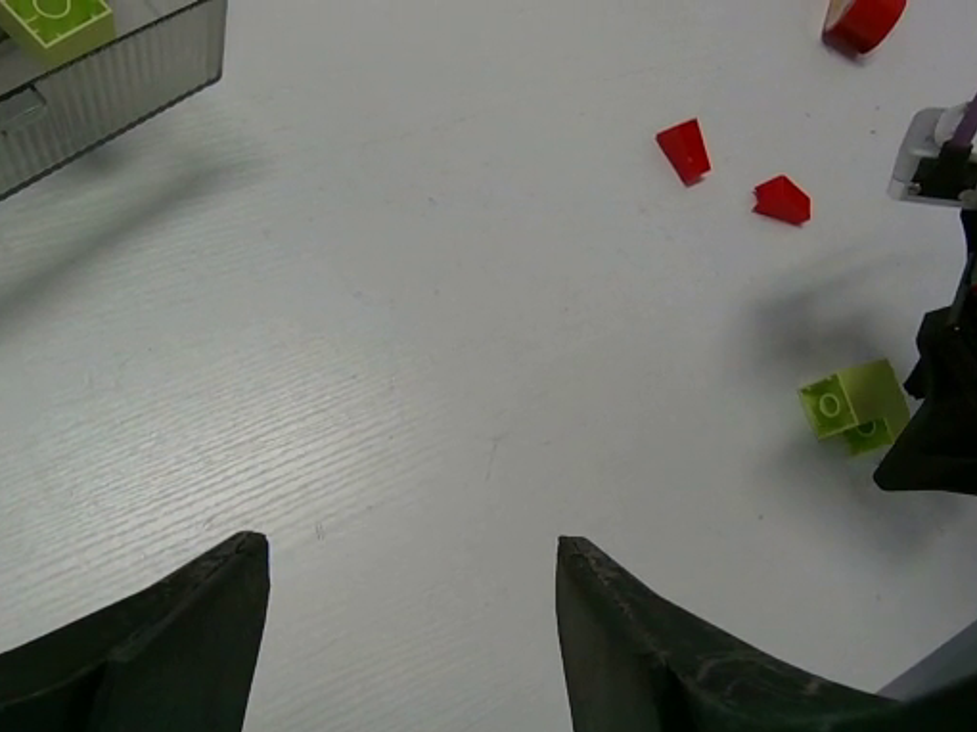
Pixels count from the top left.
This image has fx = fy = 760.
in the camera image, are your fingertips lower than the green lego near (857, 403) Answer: Yes.
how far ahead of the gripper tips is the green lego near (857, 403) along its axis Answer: 8.1 in.
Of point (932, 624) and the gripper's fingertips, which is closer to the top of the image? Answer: The gripper's fingertips.
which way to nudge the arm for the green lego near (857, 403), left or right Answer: Right.
